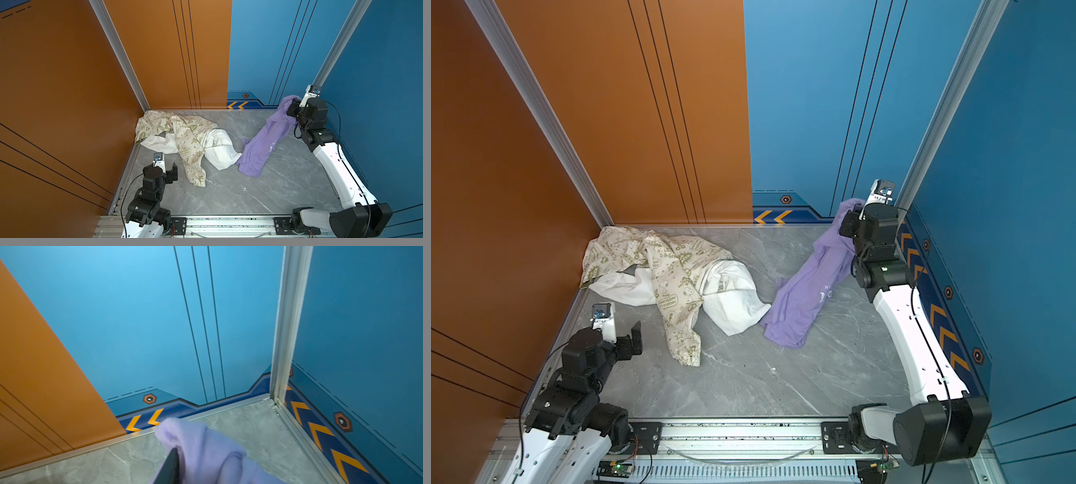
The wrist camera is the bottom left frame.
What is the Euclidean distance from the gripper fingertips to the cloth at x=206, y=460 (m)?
0.013 m in a straight line.

